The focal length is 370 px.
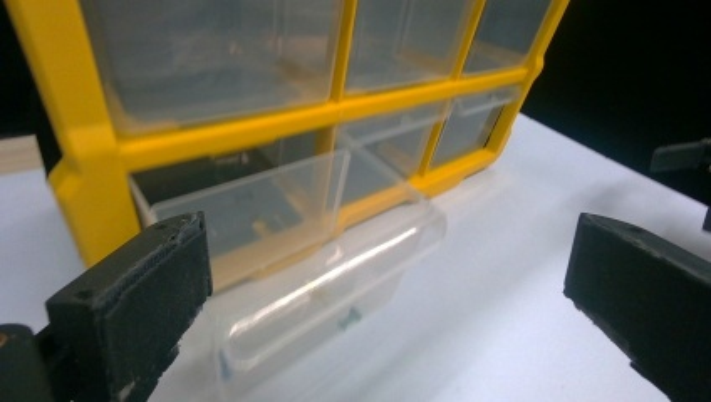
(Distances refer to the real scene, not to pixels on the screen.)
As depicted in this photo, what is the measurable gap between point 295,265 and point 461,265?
0.451ft

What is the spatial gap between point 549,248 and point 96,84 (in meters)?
0.358

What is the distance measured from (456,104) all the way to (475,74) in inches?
1.29

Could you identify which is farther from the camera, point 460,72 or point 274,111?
point 460,72

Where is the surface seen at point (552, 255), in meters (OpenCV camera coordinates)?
(0.182, 0.050, 0.335)

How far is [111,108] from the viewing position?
0.144 m

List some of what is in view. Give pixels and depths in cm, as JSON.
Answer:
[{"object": "yellow-framed organizer", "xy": [83, 143], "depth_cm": 13.5}]

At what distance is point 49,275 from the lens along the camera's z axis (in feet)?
0.769

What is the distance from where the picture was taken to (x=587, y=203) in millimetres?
418

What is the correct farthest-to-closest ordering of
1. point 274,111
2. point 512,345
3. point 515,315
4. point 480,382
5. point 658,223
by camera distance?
1. point 658,223
2. point 515,315
3. point 512,345
4. point 480,382
5. point 274,111

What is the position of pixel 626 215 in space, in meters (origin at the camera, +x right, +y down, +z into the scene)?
(0.307, 0.016, 0.410)

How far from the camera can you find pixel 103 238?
15.9 cm

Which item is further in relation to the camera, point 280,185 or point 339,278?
point 280,185

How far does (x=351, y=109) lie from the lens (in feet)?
0.746

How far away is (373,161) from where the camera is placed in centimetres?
20.8

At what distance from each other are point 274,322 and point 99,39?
119 mm

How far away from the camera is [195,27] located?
148 mm

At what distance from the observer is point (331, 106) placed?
8.60 inches
